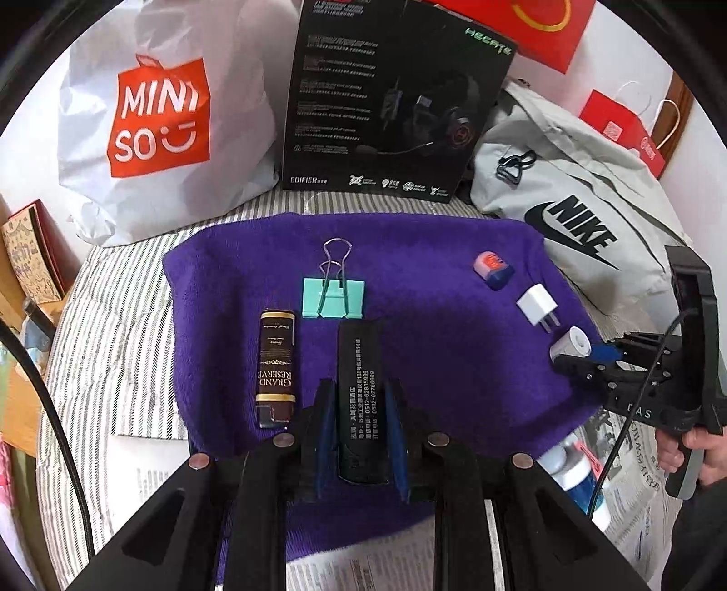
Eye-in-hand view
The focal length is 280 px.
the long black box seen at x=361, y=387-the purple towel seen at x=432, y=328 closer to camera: the long black box
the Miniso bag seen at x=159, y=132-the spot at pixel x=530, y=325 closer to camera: the Miniso bag seen at x=159, y=132
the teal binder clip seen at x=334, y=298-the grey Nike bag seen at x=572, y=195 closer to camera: the teal binder clip
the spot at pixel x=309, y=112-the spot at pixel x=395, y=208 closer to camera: the spot at pixel x=309, y=112
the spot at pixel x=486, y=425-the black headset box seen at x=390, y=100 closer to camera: the spot at pixel x=486, y=425
